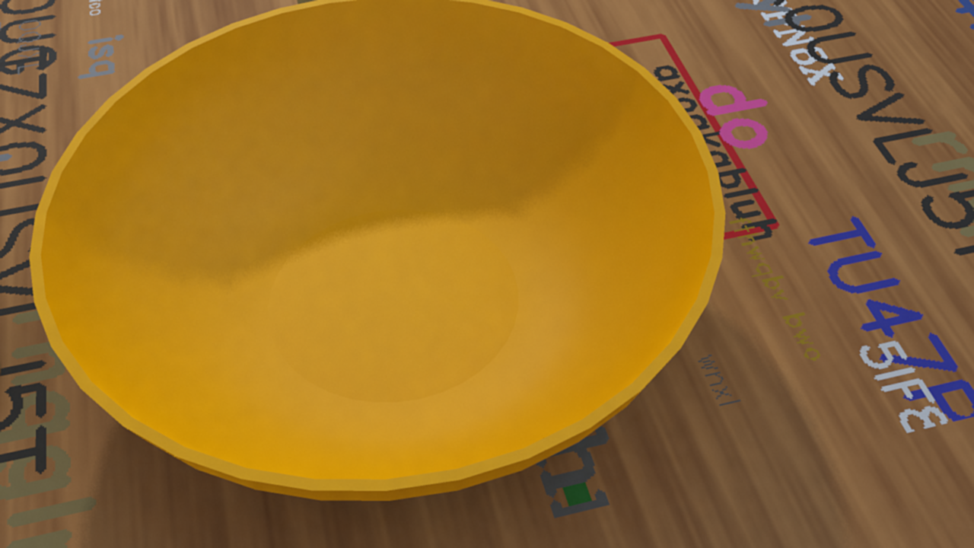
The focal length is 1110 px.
Measured from the camera, the spot at pixel (546, 433) is 29.5 cm away.
The bowl near (377, 246) appears at a camera distance of 36.8 cm.
In this image, the depth of the spot at pixel (724, 65) is roughly 43.4 cm.
